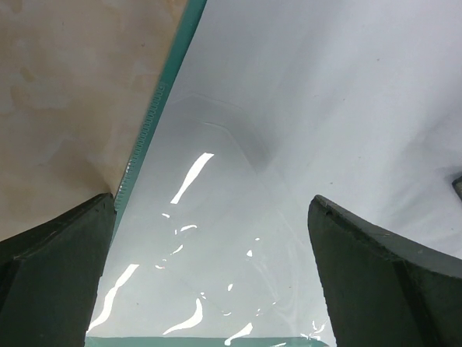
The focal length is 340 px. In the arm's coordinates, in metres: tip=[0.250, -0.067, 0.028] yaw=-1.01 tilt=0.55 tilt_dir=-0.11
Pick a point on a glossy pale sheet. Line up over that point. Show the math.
Glossy pale sheet: pixel (19, 55)
Going straight down, the gripper lands at: (196, 186)
Error right in the picture ≈ -0.063 m
Error up in the picture ≈ 0.065 m
Picture right, in the arm's axes = (cos(yaw), sin(yaw)) = (cos(-1.01), sin(-1.01)) = (0.532, -0.847)
Picture up, in the arm's axes = (-sin(yaw), cos(yaw)) = (0.847, 0.532)
Move = error right · picture right + error up · picture up = -0.063 · (0.532, -0.847) + 0.065 · (0.847, 0.532) = (0.022, 0.088) m
New position = tip + move = (0.250, -0.067) + (0.022, 0.088) = (0.272, 0.021) m
Distance to move = √(0.022² + 0.088²) = 0.091 m
Lined up before the move (within 0.02 m)? 0.091 ≥ 0.02, so no
